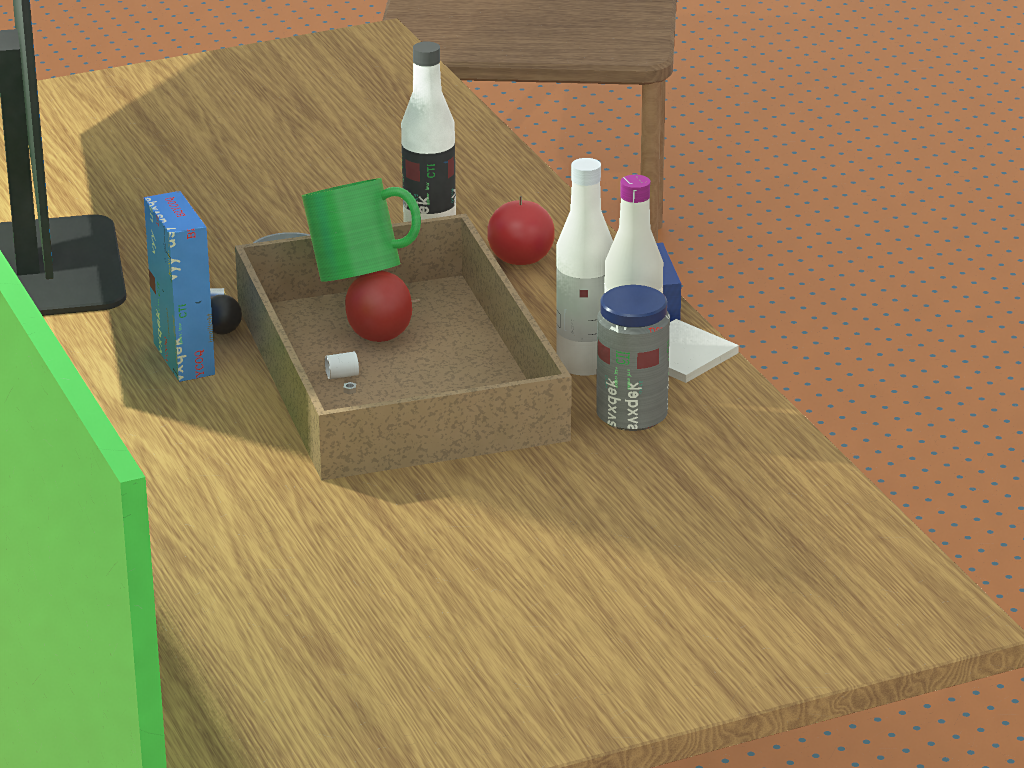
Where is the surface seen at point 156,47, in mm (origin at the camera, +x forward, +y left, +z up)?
(5767, 653, 618)

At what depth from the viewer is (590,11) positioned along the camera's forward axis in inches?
186.44

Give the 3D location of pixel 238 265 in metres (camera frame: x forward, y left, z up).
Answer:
(3.389, 0.295, 0.128)

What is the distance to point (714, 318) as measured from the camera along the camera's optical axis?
15.929ft

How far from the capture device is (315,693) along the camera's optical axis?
9.182 ft

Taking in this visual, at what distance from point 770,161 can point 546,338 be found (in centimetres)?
219.2

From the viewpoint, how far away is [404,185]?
353.6 cm

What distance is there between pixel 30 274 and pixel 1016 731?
1.362m

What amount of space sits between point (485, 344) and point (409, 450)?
0.842ft

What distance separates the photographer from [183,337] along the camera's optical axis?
10.702 ft

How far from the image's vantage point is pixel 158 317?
3.314 meters

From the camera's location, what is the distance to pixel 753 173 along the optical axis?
529.8 centimetres

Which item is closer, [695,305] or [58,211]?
[58,211]

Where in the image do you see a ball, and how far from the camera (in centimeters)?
(225, 314), 334.9 centimeters

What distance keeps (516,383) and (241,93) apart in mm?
931

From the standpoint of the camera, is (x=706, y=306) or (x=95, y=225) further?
(x=706, y=306)

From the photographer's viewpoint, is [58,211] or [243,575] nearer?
[243,575]

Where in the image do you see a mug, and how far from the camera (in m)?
(356, 228), 3.310 m

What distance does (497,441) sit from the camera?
3153 mm
